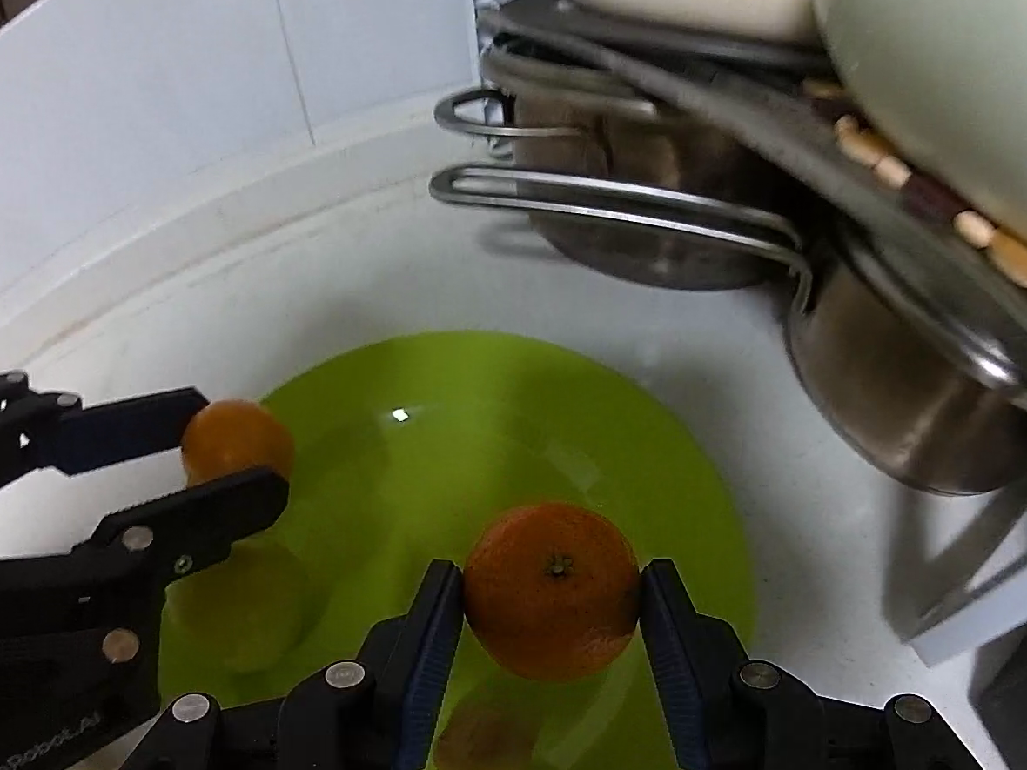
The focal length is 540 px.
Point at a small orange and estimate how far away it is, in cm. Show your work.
Position in the image: (550, 574)
Edges: (464, 592), (638, 592)
Size in the image = 638 − 464 = 174 px
Actual size ≈ 3.8 cm
Depth = focal length × actual size ÷ size in the image = 540 × 3.8 ÷ 174 = 11.8 cm
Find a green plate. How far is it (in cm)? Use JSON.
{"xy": [429, 432], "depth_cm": 21.8}
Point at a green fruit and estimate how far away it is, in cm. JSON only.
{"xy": [240, 610], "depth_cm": 13.5}
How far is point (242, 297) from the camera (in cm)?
29.2
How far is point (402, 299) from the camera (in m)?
0.279
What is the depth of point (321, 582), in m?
0.181
